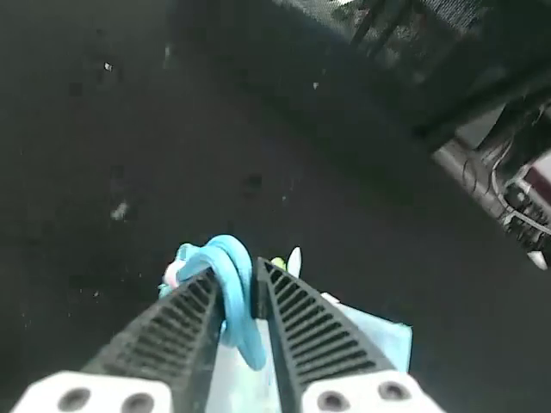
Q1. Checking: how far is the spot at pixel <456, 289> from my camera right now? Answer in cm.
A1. 39 cm

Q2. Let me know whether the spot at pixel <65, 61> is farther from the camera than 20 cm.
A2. Yes

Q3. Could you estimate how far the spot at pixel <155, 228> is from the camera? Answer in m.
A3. 0.34 m

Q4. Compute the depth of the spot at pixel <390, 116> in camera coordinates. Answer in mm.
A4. 480 mm

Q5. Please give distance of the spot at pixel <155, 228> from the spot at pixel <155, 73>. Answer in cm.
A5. 18 cm

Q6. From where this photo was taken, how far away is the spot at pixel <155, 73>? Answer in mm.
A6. 416 mm

